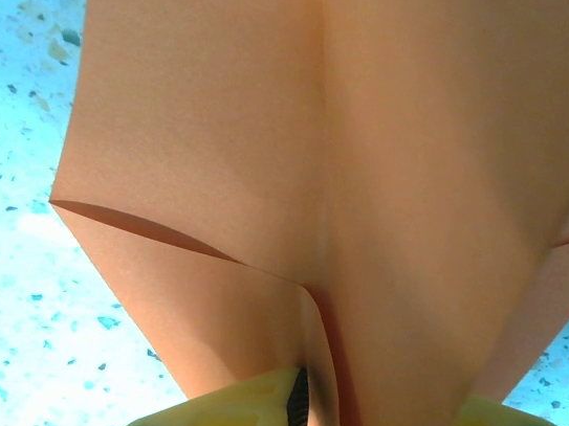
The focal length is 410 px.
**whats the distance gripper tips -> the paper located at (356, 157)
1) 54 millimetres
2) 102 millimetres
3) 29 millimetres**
1

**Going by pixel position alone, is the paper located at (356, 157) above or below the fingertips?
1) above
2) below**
1

